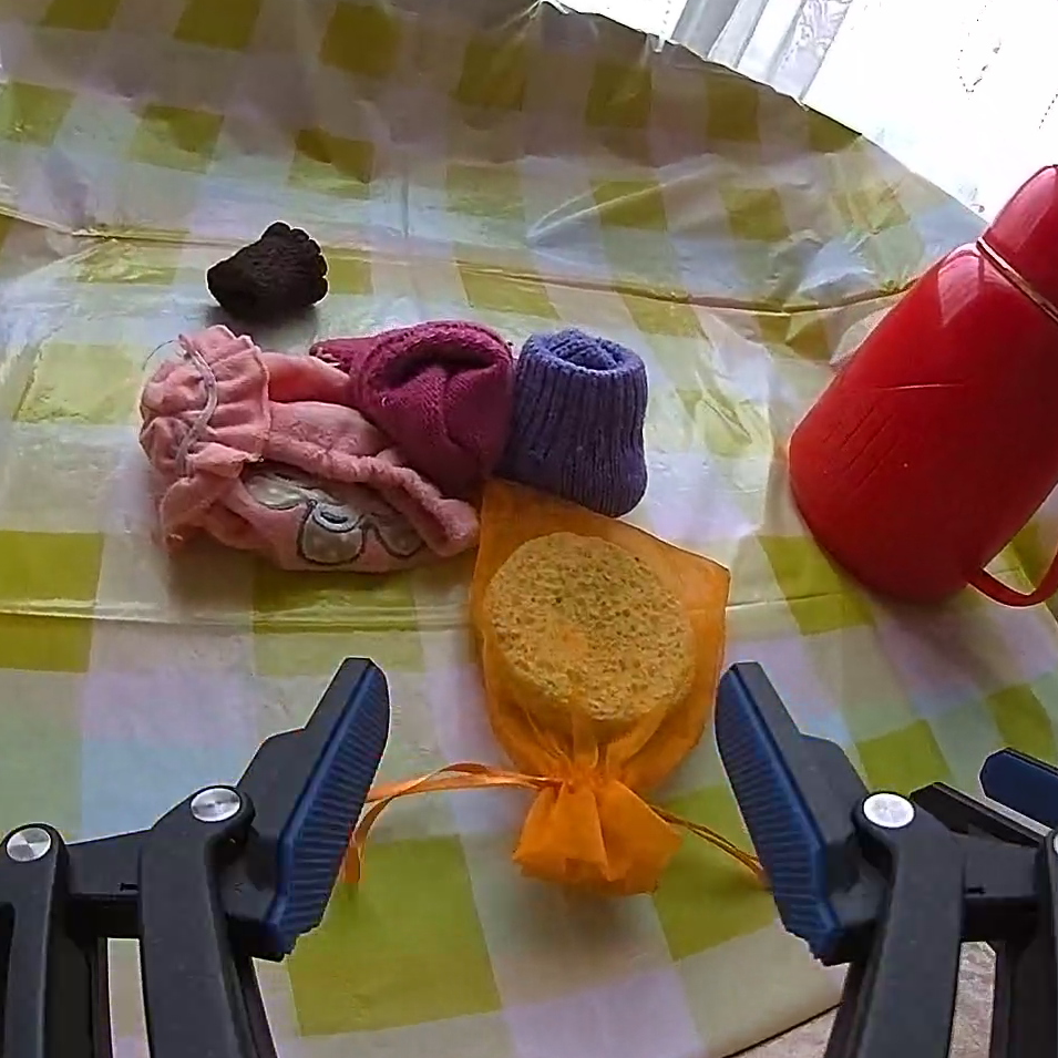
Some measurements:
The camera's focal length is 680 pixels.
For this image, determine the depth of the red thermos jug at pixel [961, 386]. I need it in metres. 0.265 m.
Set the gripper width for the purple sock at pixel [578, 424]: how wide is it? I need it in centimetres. 5.3 cm.
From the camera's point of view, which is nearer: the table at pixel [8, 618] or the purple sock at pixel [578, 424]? The table.
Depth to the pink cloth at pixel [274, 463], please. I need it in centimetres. 22.6 cm.
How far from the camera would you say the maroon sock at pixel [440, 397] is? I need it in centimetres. 24.1 cm.
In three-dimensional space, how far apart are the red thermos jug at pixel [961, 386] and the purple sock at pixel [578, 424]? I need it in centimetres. 17.6 cm.
